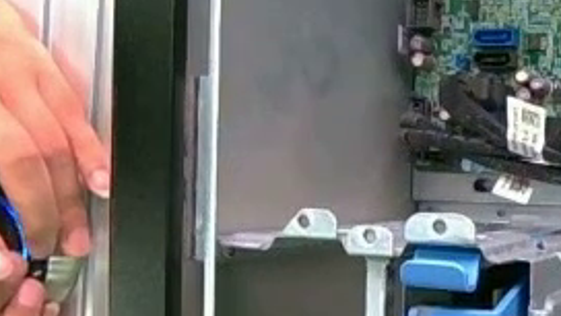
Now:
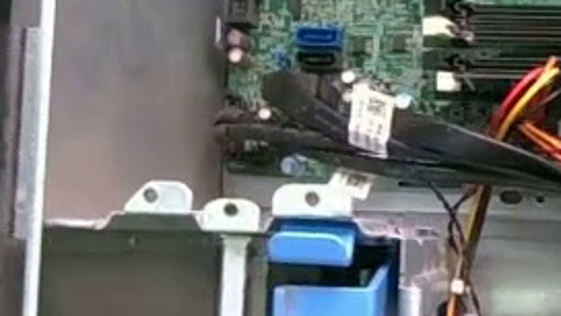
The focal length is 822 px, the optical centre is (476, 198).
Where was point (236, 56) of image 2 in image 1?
[418, 61]
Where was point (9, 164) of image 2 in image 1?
[189, 196]
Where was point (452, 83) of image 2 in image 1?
out of view
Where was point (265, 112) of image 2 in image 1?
[444, 114]
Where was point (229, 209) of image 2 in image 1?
[369, 235]
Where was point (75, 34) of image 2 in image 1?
[257, 64]
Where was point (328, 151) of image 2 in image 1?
[492, 157]
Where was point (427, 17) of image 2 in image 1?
out of view
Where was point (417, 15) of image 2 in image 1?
out of view
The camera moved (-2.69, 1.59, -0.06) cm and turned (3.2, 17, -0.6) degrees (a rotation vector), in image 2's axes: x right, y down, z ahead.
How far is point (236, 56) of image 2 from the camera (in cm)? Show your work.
Same point in image 1: (418, 61)
Lens distortion: small
With the camera's turn undone = (418, 61) rotated by (-3.2, -17, 0.6) degrees = (163, 98)
Shift in x = 163 - 236 = -73 px
Pixels from centre = 163 - 476 = -313 px
Depth = (focal length * move right - pixels from centre * move ahead) / shift = (822 * (-2.69) - (-313) * (-0.06)) / (-73) = (-2211.18 - 18.78) / (-73) = -2229.96 / (-73) = 30.5 cm
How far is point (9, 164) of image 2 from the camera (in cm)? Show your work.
Same point in image 1: (189, 196)
Lens distortion: too large to triangulate
Estimated depth: about 16.9 cm
